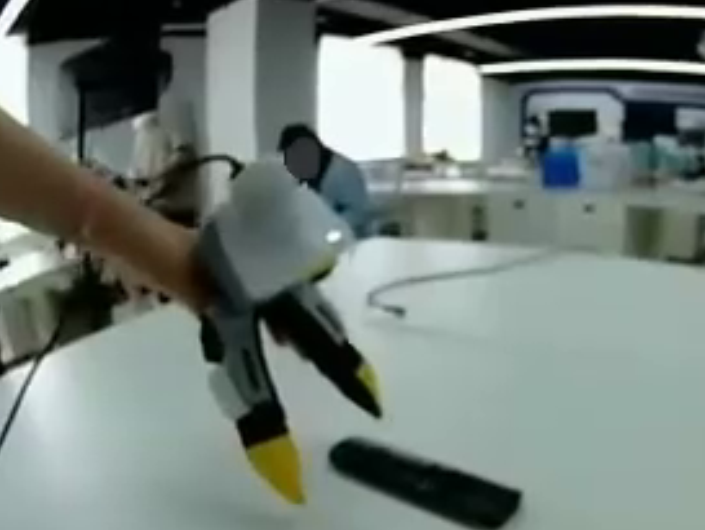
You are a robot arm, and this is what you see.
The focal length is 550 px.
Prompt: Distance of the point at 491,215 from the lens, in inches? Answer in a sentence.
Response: The camera sees the point at 491,215 at a depth of 117.2 inches.

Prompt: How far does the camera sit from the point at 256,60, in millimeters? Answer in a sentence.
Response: The depth of the point at 256,60 is 3962 millimeters.

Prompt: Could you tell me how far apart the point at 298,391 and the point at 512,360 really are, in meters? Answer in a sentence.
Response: The estimated distance from the point at 512,360 to the point at 298,391 is 0.228 meters.

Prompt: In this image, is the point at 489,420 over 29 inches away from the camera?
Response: no

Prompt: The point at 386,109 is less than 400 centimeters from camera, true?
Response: no

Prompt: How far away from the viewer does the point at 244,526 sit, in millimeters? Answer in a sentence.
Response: The point at 244,526 lies at roughly 334 millimeters from the camera.

